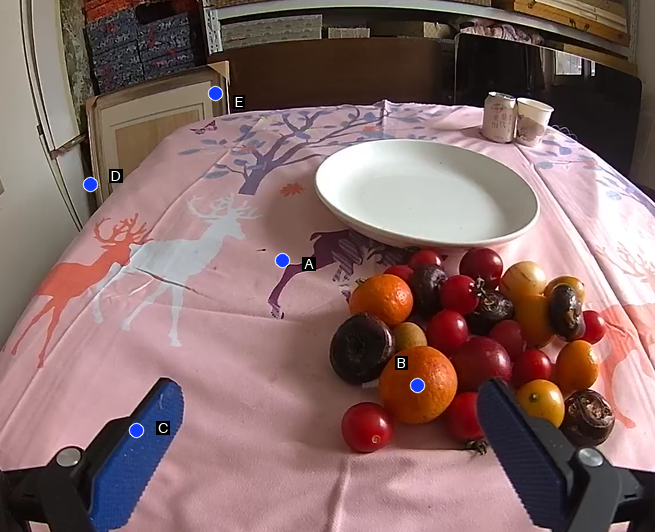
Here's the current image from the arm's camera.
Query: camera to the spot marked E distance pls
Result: roughly 1.209 m
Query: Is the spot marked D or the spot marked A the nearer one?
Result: the spot marked A
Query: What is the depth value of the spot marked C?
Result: roughly 0.076 m
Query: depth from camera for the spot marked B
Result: roughly 0.184 m
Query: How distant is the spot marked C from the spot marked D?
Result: roughly 1.709 m
